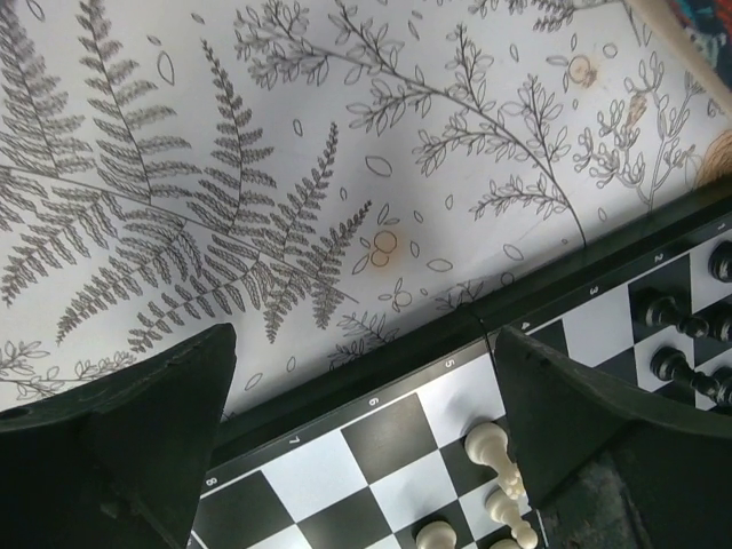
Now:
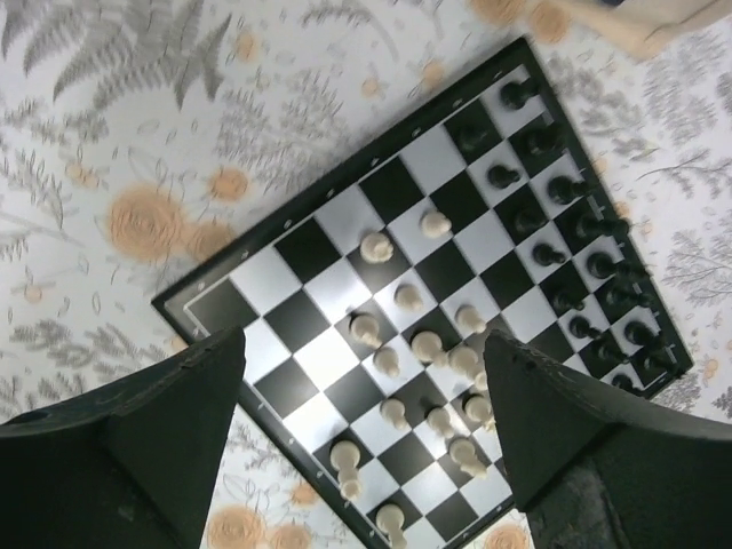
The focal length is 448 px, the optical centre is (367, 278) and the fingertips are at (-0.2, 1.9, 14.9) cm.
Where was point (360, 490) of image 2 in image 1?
out of view
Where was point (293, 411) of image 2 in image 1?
out of view
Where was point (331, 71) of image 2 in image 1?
[499, 279]
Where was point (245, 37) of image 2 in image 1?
[385, 238]
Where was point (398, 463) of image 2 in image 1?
out of view
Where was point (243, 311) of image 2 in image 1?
out of view
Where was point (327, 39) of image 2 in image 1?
[506, 235]
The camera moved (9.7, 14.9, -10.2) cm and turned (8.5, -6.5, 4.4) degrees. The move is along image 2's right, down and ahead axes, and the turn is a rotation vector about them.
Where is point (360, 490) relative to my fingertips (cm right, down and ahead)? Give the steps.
Same point in image 1: out of view, so can't triangulate
Estimated depth ≈ 26.3 cm
Right of the camera = (x - centre x) * depth / focal length = (360 - 367) * 26.3 / 448 = -0.4 cm
Down from the camera = (y - centre y) * depth / focal length = (490 - 278) * 26.3 / 448 = 12.4 cm
Offset = (right, down, depth) - fingertips = (-0.4, 12.4, 26.3) - (-0.2, 1.9, 14.9) = (-0.2, 10.5, 11.4) cm
Would closing now pinch that exact spot? no
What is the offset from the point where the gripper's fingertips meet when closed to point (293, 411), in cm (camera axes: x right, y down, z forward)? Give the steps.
Same point in image 1: out of view, so can't triangulate
Estimated depth ≈ 28.8 cm
Right of the camera = (x - centre x) * depth / focal length = (293 - 367) * 28.8 / 448 = -4.8 cm
Down from the camera = (y - centre y) * depth / focal length = (411 - 278) * 28.8 / 448 = 8.6 cm
Offset = (right, down, depth) - fingertips = (-4.8, 8.6, 28.8) - (-0.2, 1.9, 14.9) = (-4.6, 6.7, 13.9) cm
Would closing now pinch that exact spot? no
